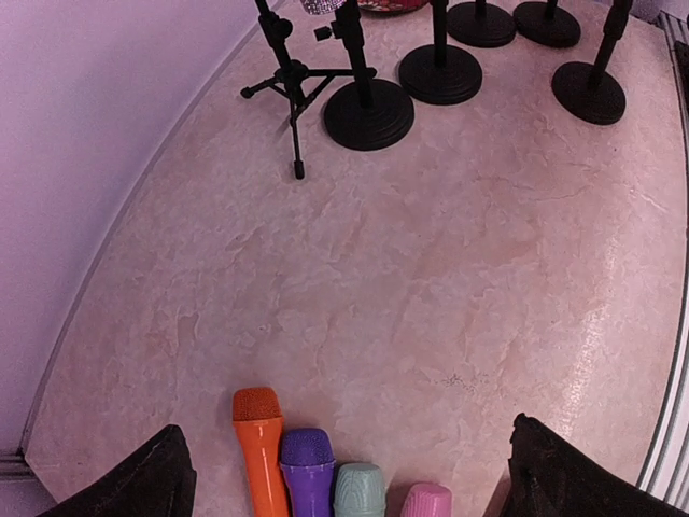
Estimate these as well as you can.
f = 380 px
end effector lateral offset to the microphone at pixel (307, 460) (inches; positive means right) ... -1.3
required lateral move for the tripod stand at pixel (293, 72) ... left
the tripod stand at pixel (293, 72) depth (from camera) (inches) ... 15.9
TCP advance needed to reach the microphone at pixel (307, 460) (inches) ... 4.8
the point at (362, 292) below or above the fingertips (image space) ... above
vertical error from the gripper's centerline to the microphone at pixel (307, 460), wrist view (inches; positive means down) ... 7.4
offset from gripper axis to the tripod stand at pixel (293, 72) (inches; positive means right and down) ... [-2.4, -4.1]
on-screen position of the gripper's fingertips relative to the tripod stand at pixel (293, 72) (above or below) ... below
